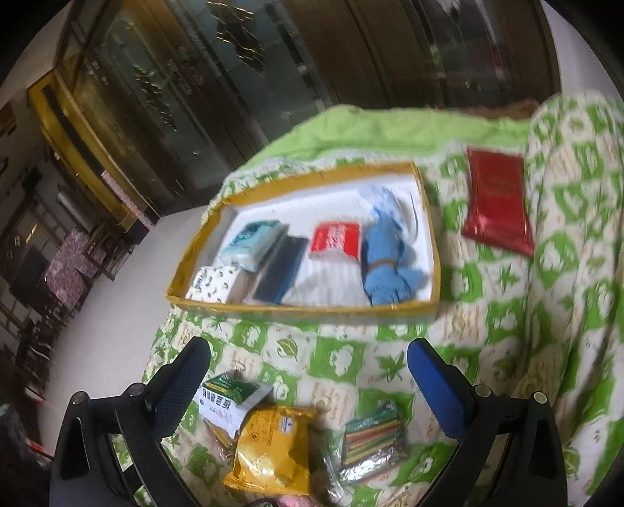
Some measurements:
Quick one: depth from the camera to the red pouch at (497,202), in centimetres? Approx. 17.9 cm
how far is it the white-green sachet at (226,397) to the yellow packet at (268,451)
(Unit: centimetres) Approx. 6.0 cm
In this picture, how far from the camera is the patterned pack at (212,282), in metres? Approx. 0.267 m
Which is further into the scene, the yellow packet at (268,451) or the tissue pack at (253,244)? The tissue pack
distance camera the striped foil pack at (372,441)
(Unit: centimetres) Approx. 13.2 cm
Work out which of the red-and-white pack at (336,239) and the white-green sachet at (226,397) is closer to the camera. The white-green sachet
